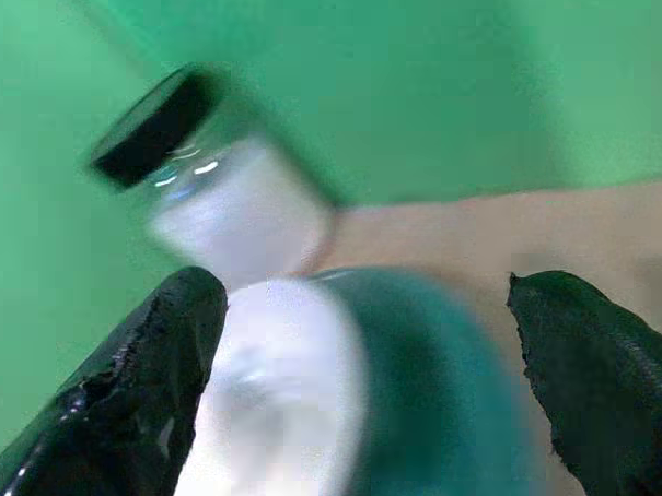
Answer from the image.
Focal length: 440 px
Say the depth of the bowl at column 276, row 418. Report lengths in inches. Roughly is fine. 8
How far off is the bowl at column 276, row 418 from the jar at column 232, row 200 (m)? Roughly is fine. 0.14
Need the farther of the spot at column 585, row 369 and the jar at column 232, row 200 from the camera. jar at column 232, row 200
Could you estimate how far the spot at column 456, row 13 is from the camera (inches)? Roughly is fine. 7
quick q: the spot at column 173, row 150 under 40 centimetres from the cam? yes
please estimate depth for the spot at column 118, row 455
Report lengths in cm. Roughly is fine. 6
